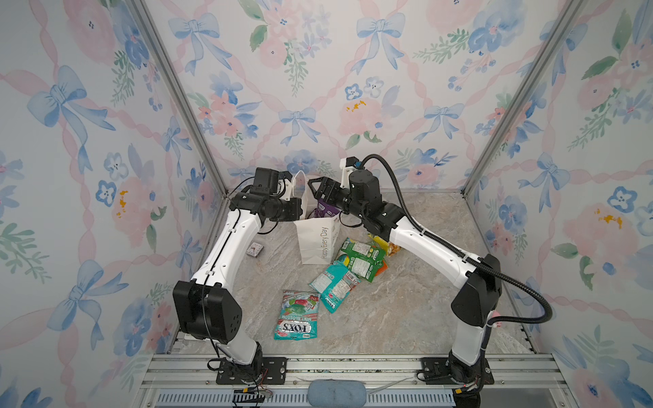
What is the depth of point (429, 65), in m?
0.847
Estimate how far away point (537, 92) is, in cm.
85.6
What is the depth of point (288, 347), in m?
0.800
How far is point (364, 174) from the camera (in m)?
0.601
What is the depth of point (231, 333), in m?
0.474
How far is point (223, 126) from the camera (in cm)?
100.3
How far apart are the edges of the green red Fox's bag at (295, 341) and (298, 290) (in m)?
0.156
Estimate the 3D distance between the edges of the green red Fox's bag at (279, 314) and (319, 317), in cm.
13.4
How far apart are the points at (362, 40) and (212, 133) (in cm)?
66.2
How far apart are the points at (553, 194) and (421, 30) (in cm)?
64.8
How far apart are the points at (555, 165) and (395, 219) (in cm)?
60.2
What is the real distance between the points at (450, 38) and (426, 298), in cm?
85.0
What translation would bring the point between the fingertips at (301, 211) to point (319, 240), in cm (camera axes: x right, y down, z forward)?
5.7, 9.7, 1.8
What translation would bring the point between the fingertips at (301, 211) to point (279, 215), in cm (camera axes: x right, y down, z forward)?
-4.6, 1.3, -13.6
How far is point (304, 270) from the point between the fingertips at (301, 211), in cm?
26.1
